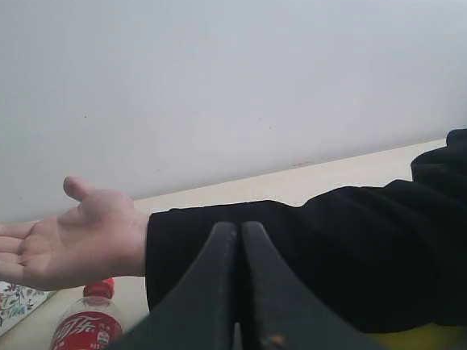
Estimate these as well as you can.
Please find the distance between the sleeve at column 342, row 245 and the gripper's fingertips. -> About 17.5 cm
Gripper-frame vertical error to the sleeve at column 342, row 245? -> Down: 9.1 cm
